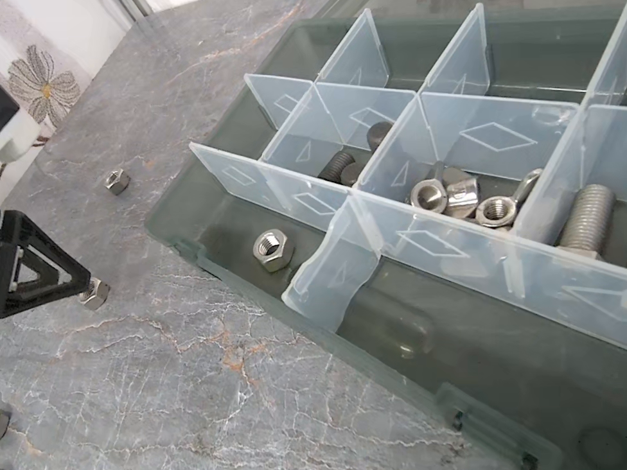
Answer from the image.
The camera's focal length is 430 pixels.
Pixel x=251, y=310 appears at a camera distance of 28.1 cm.
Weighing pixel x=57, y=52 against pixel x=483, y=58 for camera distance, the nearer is pixel x=483, y=58.
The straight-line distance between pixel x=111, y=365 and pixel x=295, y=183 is 19.2 cm.
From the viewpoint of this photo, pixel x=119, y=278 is 35.7 cm away.
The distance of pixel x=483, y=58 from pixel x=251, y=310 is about 19.7 cm.
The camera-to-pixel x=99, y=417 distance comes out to 28.1 cm.
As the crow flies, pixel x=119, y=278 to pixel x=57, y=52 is 47.4 cm.
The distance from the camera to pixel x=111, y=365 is 30.4 cm.
